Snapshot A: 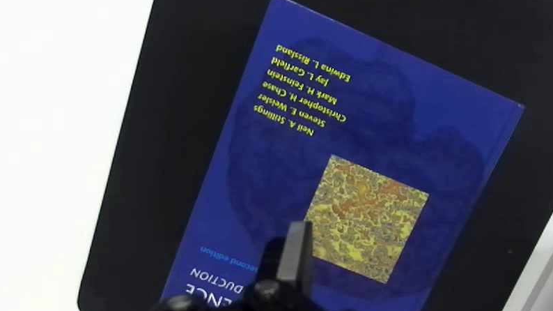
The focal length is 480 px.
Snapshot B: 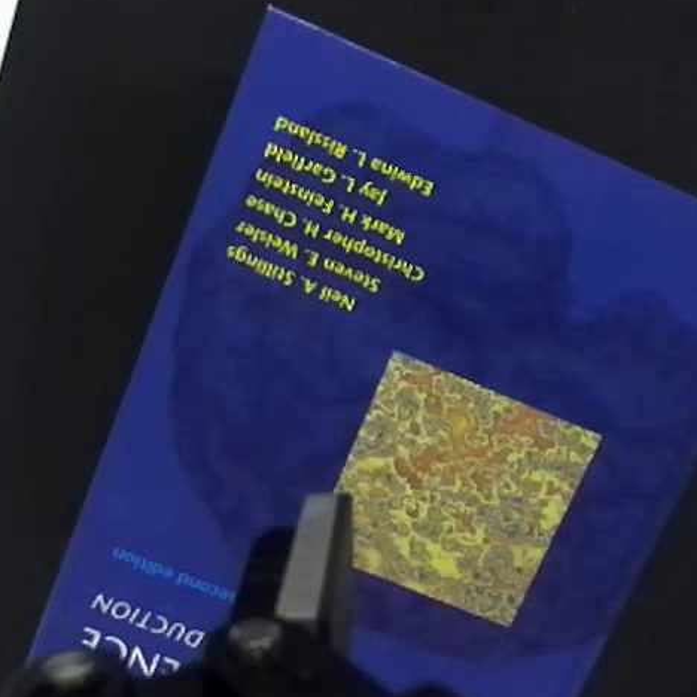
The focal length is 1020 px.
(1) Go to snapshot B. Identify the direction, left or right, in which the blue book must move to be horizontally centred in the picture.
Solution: left
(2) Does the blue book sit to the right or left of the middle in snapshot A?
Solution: right
